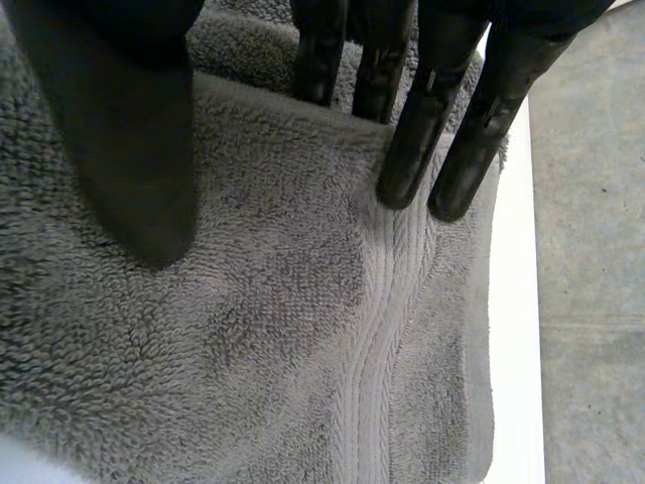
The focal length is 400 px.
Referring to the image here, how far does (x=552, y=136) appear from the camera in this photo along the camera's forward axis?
27.50 inches

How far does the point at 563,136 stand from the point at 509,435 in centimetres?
51.2

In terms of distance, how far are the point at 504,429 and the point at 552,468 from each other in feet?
0.516

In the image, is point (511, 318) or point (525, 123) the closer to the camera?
point (511, 318)

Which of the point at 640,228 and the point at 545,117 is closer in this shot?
the point at 640,228

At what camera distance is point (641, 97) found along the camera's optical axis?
62.7 centimetres

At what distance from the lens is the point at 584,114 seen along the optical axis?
67.8 centimetres

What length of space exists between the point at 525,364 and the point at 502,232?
178 millimetres

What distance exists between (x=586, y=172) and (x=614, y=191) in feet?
0.175

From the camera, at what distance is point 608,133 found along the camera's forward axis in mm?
639

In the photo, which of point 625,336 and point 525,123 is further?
point 525,123

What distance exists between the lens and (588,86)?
0.693 metres

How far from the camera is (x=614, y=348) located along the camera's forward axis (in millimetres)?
525

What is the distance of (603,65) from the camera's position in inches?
27.16

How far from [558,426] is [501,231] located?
0.274 metres

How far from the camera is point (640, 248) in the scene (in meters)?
0.550

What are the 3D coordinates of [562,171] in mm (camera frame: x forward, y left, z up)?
(662, -410, 112)

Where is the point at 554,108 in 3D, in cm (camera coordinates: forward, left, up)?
(71.7, -43.0, 23.7)

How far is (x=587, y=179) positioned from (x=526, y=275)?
0.201 meters

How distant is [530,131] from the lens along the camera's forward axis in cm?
72.9

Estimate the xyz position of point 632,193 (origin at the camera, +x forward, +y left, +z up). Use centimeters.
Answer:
(58.3, -46.5, 6.8)
